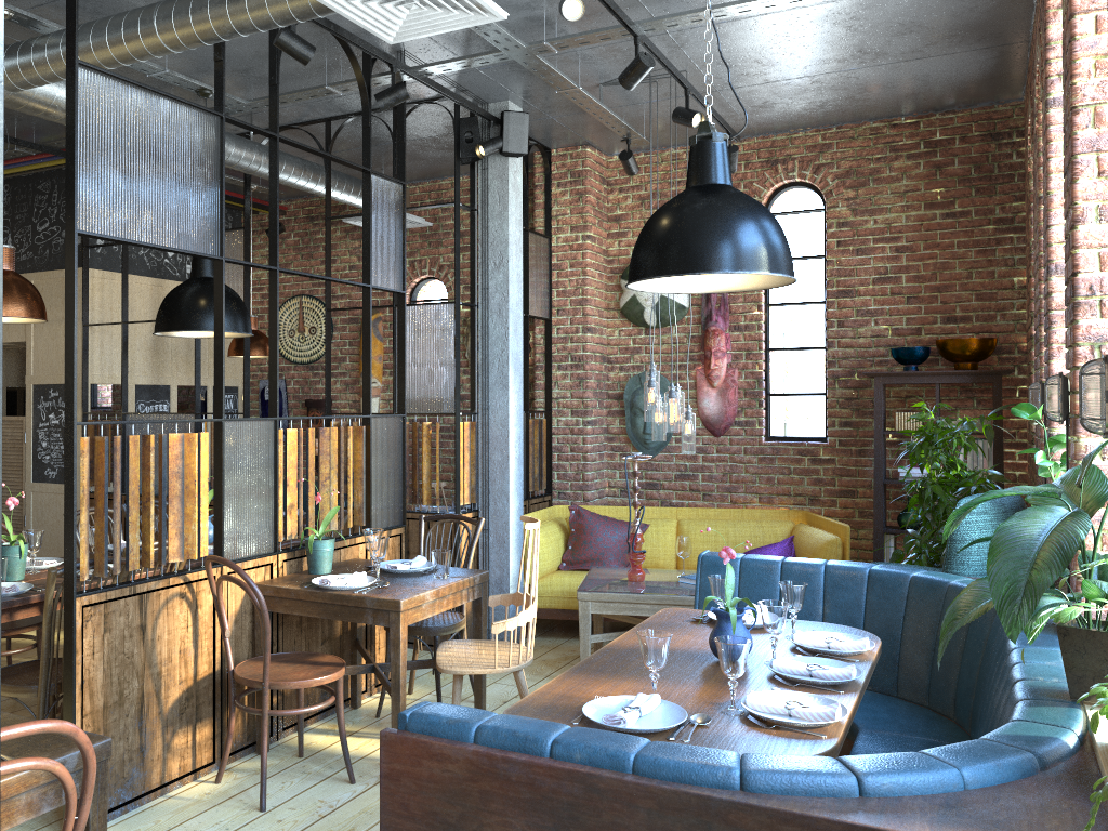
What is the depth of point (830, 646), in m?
3.19
